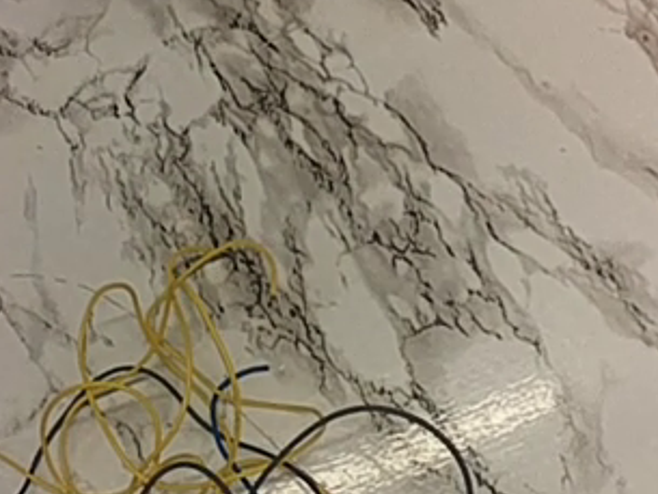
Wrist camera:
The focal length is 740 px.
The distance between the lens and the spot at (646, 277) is 294mm.
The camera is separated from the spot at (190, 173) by 301mm.
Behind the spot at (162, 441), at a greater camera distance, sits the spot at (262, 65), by 62mm.
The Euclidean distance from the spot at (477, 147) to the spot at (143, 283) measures 150mm.
